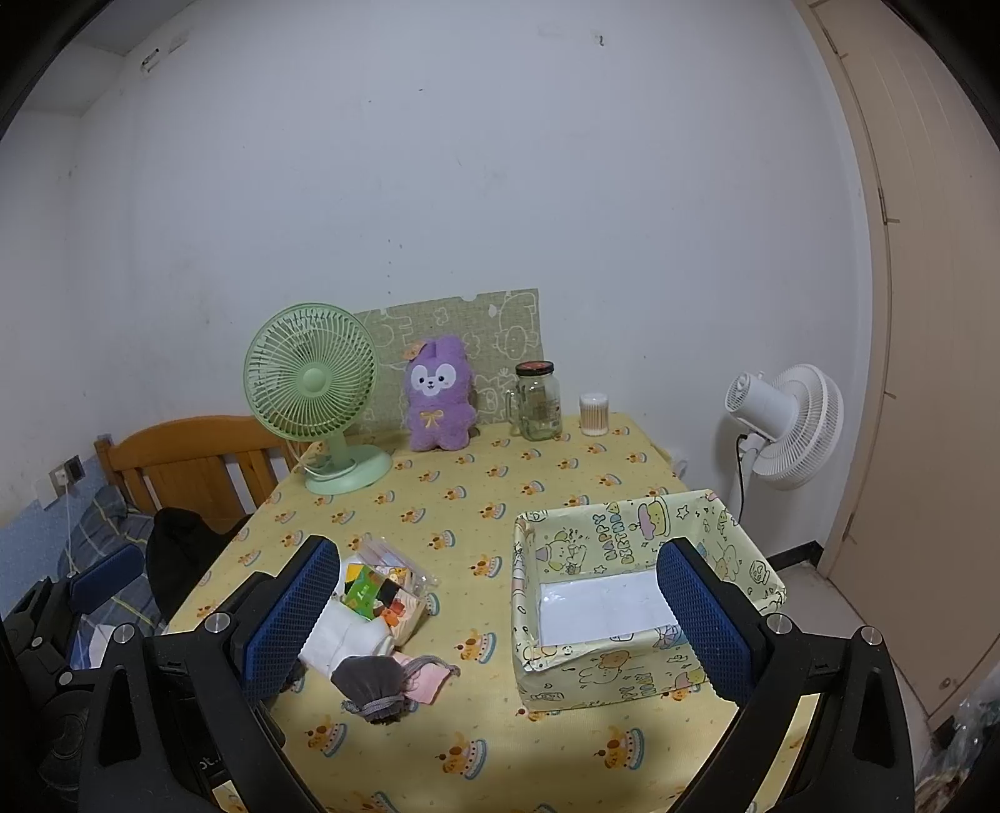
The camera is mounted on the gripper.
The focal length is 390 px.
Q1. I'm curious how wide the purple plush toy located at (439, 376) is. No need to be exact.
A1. Around 0.12 metres.

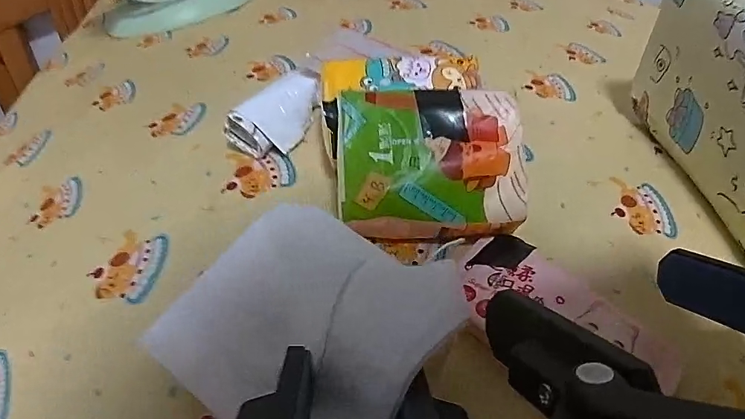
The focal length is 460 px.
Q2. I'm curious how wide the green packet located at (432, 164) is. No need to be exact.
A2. Around 0.07 metres.

